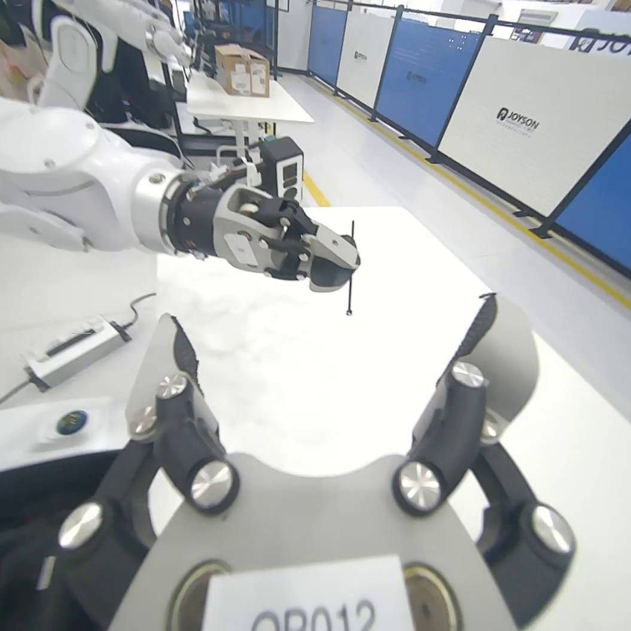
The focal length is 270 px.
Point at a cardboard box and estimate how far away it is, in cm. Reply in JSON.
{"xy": [241, 70], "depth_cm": 134.5}
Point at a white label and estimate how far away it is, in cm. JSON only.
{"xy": [239, 246], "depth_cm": 21.7}
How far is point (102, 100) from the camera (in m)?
1.346
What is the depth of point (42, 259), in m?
1.330
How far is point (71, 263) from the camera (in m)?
1.337
